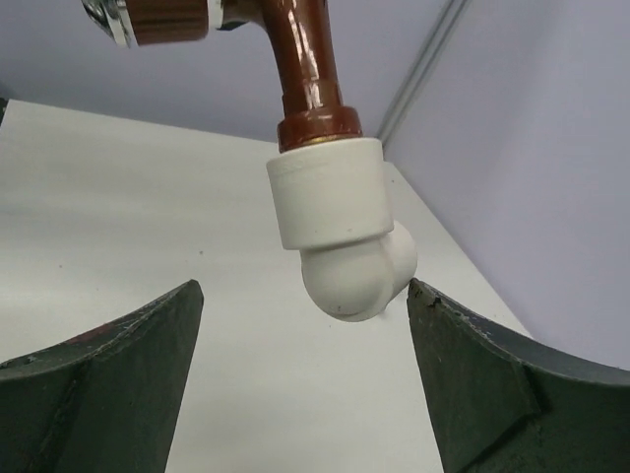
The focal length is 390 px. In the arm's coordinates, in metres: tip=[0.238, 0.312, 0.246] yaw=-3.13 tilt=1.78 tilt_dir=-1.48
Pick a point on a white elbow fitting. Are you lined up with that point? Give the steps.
White elbow fitting: at (359, 256)
Going straight down, the gripper lands at: (305, 292)
Offset right in the image ≈ 0.004 m
Offset up in the image ≈ -0.017 m (measured in the arm's xy plane; from this camera angle, the point appears above the landing spot)
Image right, in the arm's axes = (cos(yaw), sin(yaw)) = (cos(-3.13), sin(-3.13)) = (-1.000, -0.012)
Image up, in the arm's axes = (-sin(yaw), cos(yaw)) = (0.012, -1.000)
Move = offset right × image right + offset up × image up = 0.004 × (-1.000, -0.012) + (-0.017) × (0.012, -1.000) = (-0.004, 0.017) m
New position = tip + move = (0.238, 0.312) + (-0.004, 0.017) = (0.234, 0.329) m
Distance to move = √((-0.004)² + 0.017²) = 0.017 m
Lined up (within 0.02 m)? 0.017 < 0.02, so yes
